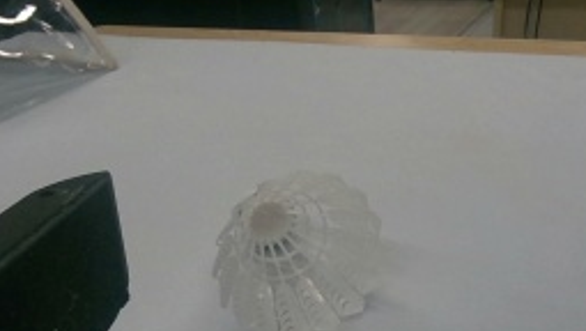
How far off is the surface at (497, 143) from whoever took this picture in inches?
11.2 in.

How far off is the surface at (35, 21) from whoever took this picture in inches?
22.0 in.

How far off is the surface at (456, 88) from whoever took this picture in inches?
14.2 in.

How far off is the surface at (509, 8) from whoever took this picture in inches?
56.9 in.

